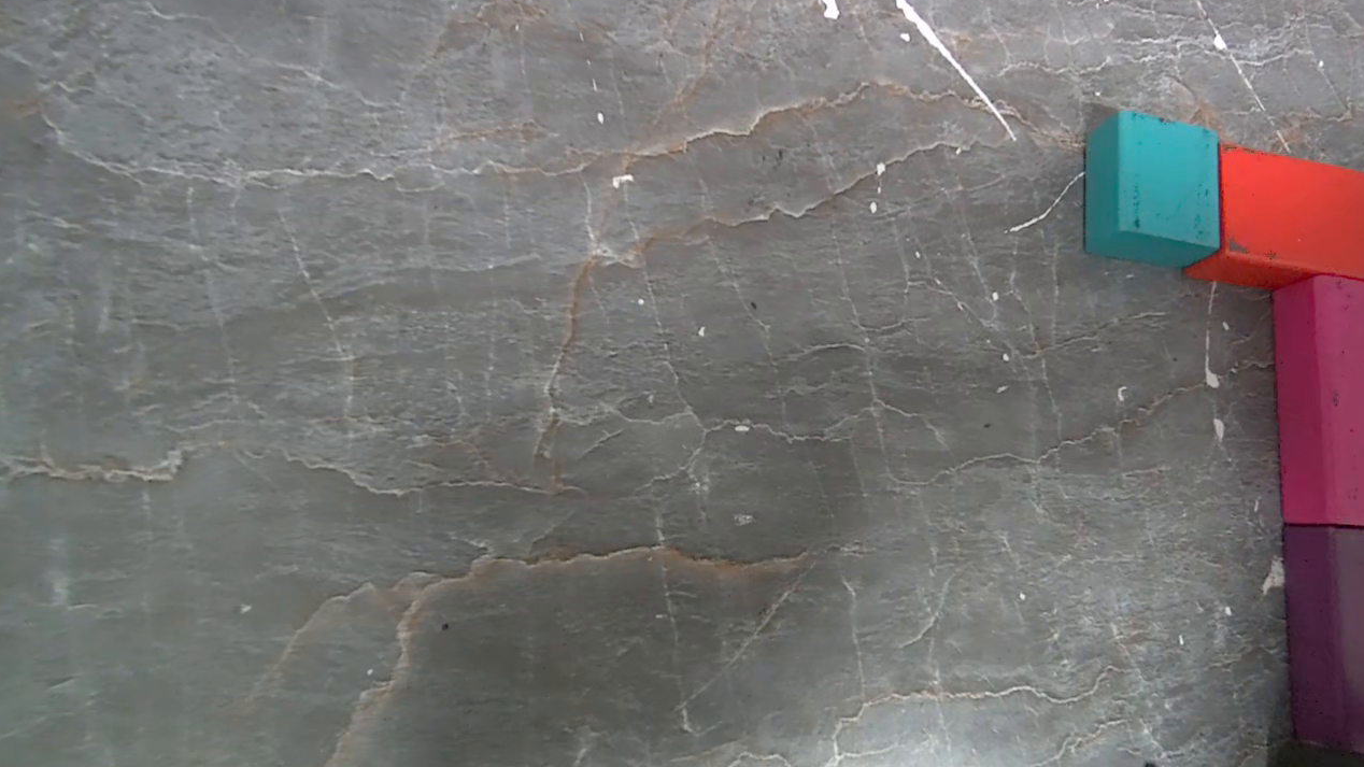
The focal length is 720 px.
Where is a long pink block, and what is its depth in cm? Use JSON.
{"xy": [1339, 329], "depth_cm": 18.7}
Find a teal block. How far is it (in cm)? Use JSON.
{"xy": [1152, 164], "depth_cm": 18.0}
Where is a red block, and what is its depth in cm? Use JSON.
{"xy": [1310, 217], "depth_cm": 18.9}
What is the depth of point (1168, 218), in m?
0.18
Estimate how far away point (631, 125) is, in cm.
16.7
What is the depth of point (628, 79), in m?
0.17
